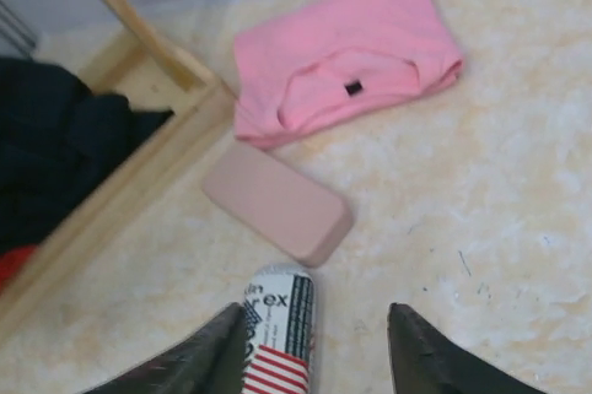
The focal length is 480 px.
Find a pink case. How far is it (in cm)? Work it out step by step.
Location: (292, 211)
Edges: (257, 231), (298, 173)
Size in the image = √((298 − 257)² + (231 − 173)²) = 71 px
Real size ≈ 6.7 cm
Depth = focal length × real size / size in the image = 480 × 6.7 / 71 = 45.3 cm
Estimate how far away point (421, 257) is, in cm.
41.0
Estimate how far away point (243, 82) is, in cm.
54.6
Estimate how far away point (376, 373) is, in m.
0.38
